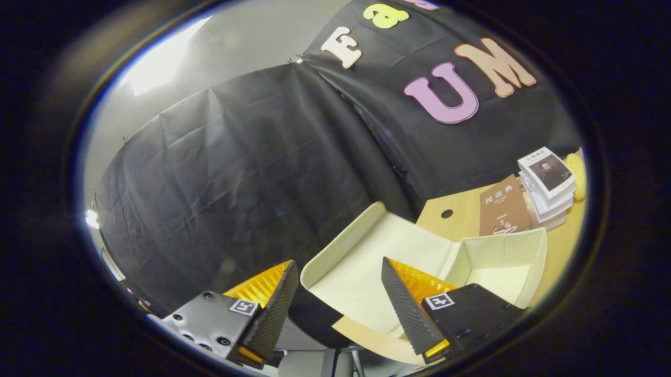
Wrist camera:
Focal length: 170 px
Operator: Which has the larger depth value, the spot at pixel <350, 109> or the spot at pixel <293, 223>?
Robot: spot at pixel <350, 109>
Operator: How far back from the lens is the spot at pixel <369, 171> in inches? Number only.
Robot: 34.0
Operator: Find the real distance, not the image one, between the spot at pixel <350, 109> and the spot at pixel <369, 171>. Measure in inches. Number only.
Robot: 16.4
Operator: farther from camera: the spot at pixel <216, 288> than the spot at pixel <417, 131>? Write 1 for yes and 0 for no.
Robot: 0
